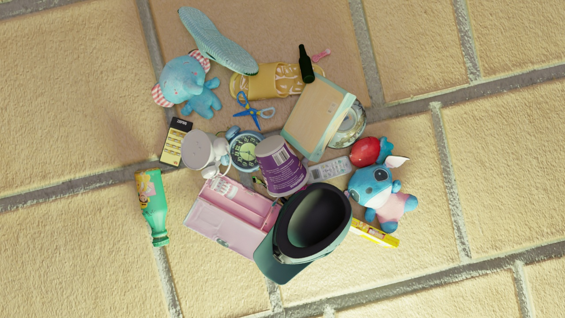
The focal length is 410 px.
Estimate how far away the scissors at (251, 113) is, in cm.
109.3
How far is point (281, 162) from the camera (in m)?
0.977
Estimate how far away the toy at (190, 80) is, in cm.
106.3
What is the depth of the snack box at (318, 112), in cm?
104.4
